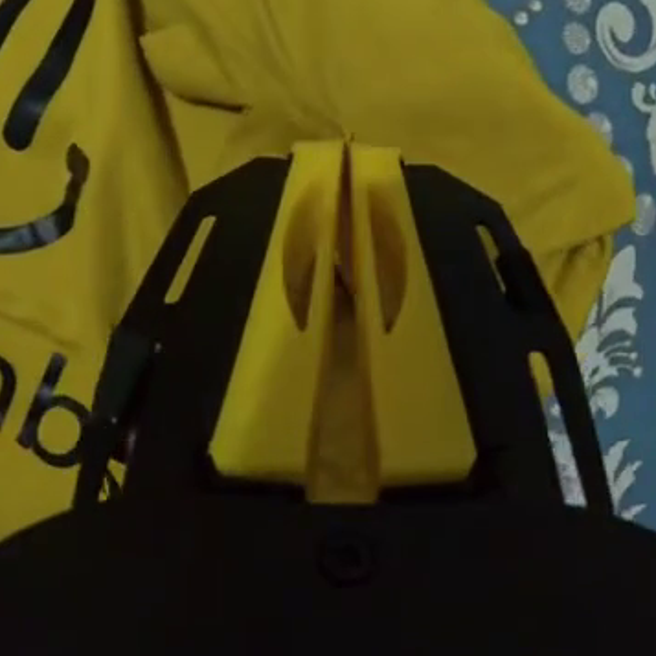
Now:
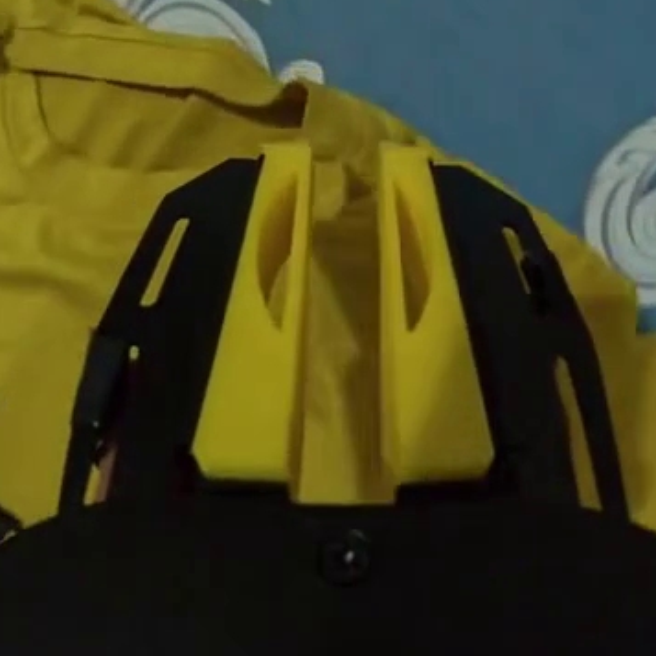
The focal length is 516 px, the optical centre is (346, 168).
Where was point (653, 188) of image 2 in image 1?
out of view
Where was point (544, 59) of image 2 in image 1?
out of view
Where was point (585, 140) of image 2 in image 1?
out of view
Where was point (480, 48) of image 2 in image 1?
out of view
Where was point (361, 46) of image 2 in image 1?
out of view
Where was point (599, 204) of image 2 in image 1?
out of view
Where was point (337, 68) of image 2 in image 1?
out of view
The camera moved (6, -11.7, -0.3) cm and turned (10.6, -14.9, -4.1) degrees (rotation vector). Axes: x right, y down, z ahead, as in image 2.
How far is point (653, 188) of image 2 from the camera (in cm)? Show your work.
Match in image 1: out of view, so can't triangulate
Estimated depth ~ 24.2 cm
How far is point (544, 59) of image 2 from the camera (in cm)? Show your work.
Match in image 1: out of view, so can't triangulate
Estimated depth ~ 26.6 cm
